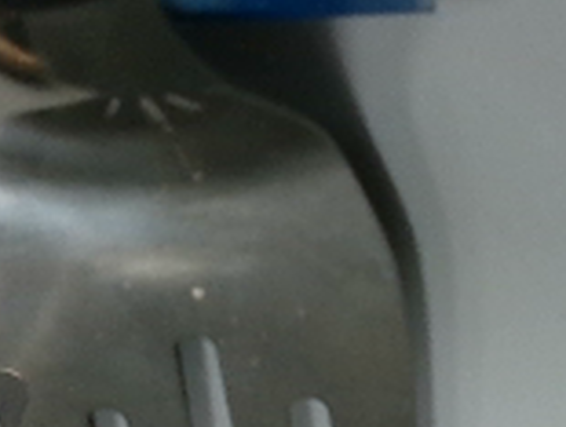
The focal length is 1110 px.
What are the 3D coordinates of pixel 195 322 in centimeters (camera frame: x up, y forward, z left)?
(-1.0, 10.8, 0.8)

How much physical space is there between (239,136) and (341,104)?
0.01m

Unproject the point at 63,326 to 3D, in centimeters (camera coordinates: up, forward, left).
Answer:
(-1.1, 10.9, 2.1)

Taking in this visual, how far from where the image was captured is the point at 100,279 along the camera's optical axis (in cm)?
10.6

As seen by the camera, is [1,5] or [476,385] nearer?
[1,5]

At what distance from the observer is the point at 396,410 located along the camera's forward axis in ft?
0.36

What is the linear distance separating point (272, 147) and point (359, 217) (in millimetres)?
10

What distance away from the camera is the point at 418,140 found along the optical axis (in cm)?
10.2

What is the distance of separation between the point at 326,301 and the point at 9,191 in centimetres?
3.0

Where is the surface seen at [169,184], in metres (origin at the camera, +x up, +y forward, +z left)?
(0.003, 0.101, 0.010)

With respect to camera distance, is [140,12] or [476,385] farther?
[476,385]

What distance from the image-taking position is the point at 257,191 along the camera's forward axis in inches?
3.95

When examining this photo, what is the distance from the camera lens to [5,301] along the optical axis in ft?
0.36

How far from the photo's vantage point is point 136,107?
0.311 ft

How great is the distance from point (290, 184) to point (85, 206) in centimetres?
1.9

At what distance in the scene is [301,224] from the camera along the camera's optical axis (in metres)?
0.10

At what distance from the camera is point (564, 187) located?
10.2cm

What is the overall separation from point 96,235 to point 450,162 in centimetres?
3.3

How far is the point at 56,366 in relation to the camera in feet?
0.37

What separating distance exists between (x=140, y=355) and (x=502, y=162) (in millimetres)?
40
